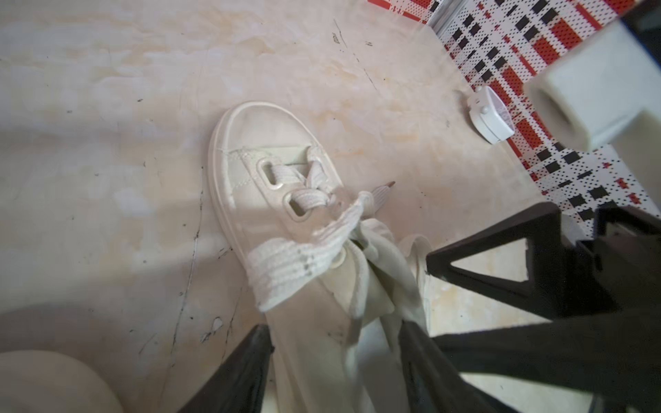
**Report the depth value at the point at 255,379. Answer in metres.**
about 0.08 metres

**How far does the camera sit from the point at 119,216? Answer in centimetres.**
about 15 centimetres

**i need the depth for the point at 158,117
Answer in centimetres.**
about 19 centimetres

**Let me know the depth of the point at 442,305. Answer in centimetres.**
about 24 centimetres

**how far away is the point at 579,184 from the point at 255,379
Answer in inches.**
about 26 inches

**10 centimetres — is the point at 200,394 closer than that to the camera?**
yes

